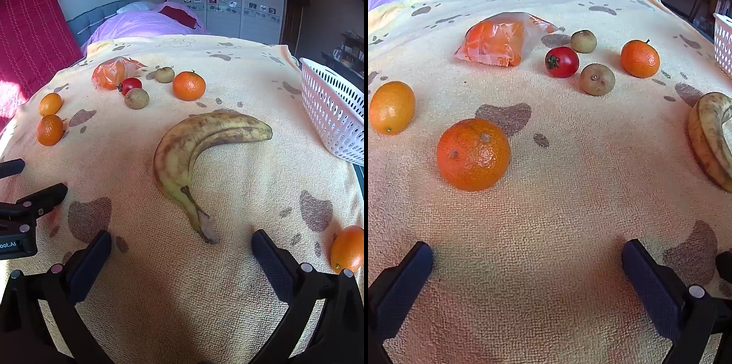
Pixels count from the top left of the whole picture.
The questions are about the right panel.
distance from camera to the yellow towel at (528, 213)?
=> 122 mm
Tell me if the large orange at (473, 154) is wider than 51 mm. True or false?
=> False
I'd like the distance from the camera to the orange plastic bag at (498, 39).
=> 170 mm
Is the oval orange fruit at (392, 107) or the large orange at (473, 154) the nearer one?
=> The large orange
